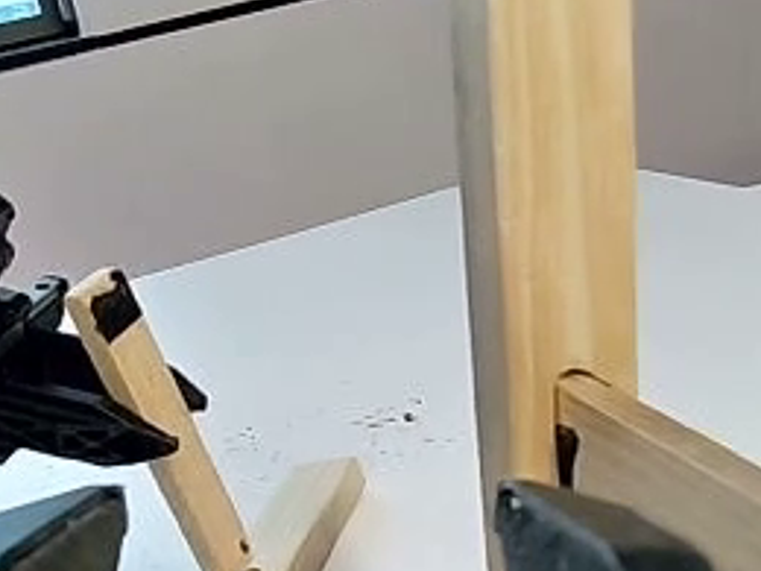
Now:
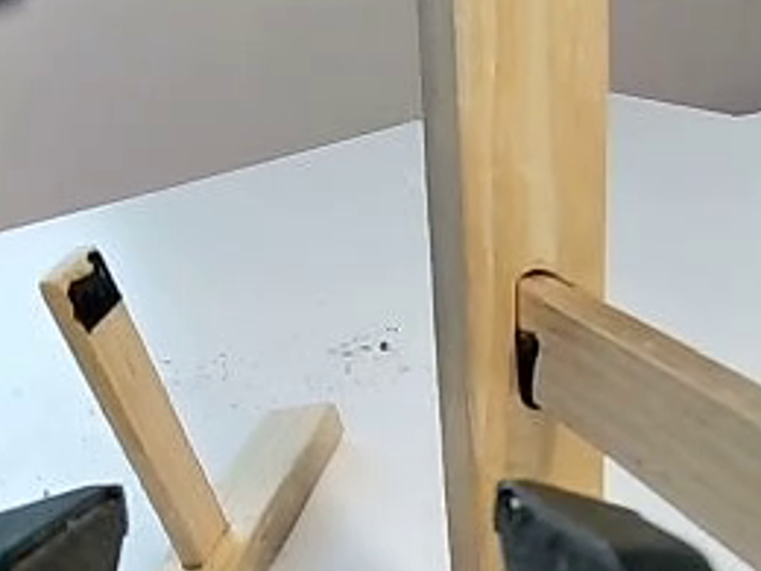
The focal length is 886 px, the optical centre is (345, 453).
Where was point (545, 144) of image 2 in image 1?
[580, 257]
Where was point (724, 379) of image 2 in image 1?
[760, 479]
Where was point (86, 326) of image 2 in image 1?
moved
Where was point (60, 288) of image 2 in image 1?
moved
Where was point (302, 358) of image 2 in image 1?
[328, 430]
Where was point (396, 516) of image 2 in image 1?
out of view
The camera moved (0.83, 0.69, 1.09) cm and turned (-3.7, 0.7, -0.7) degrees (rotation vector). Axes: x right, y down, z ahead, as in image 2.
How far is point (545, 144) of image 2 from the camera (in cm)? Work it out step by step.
In image 1: (580, 257)
Lens distortion: small
With the camera's turn undone = (580, 257) rotated by (3.7, -0.7, 0.7) degrees = (575, 200)
Shift in y = 200 - 144 = 56 px
Pixels from centre = 200 - 453 = -253 px
Depth = (focal length * move down - pixels from centre * move ahead) / shift = (886 * 0.69 - (-253) * 1.09) / 56 = (611.34 - (-275.77)) / 56 = 887.11 / 56 = 15.8 cm
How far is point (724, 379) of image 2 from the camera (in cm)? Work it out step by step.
In image 1: (760, 479)
Lens distortion: small
With the camera's turn undone = (760, 479) rotated by (3.7, -0.7, 0.7) degrees = (747, 427)
Shift in y = 427 - 379 = 48 px
Pixels from centre = 427 - 453 = -26 px
Depth = (focal length * move down - pixels from centre * move ahead) / shift = (886 * 0.69 - (-26) * 1.09) / 48 = (611.34 - (-28.34)) / 48 = 639.68 / 48 = 13.3 cm
